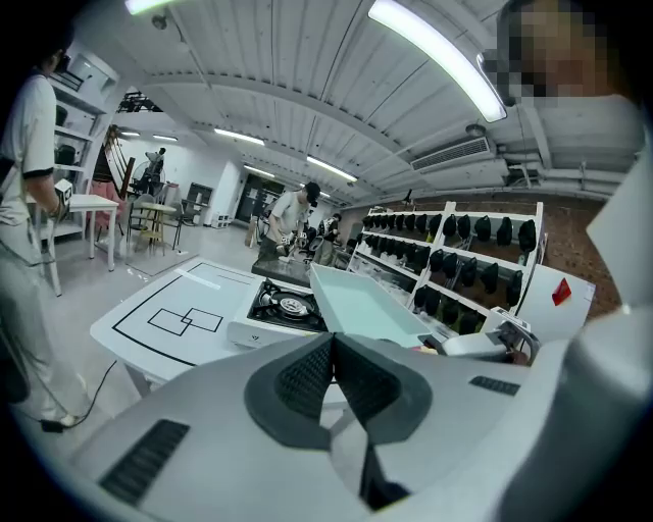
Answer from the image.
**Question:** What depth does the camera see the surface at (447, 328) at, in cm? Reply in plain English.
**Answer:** Measured from the camera, the surface at (447, 328) is 128.9 cm away.

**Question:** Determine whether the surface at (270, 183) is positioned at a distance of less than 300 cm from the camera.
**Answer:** No.

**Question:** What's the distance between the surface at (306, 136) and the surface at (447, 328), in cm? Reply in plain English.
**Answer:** Measured point to point, the surface at (306, 136) and the surface at (447, 328) are 403.7 cm apart.

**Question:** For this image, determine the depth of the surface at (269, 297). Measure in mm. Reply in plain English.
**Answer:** In this image, the depth of the surface at (269, 297) is roughly 448 mm.

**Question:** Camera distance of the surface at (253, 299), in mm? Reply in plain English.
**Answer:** Relative to the camera, the surface at (253, 299) sits at a depth of 391 mm.

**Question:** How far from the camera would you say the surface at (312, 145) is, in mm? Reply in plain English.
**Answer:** The surface at (312, 145) has a depth from the camera of 3071 mm.

